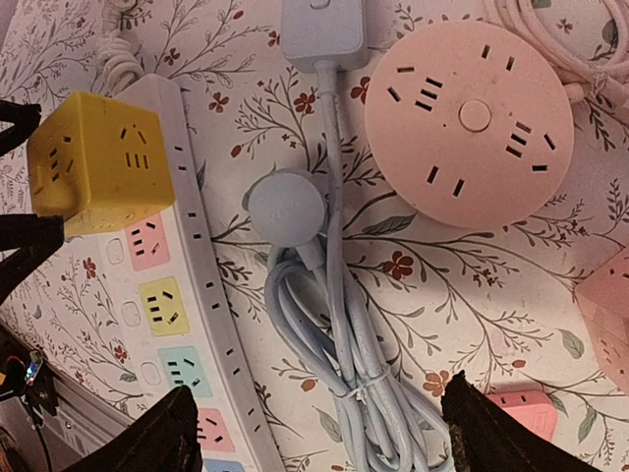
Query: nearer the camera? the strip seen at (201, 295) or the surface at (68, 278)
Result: strip seen at (201, 295)
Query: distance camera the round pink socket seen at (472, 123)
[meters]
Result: 0.130
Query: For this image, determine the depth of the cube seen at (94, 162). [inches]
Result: 4.9
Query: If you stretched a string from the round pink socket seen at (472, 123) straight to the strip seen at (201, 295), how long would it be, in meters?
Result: 0.161
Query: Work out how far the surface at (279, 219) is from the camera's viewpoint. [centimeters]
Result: 15.3
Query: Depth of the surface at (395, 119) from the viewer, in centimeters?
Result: 14.0
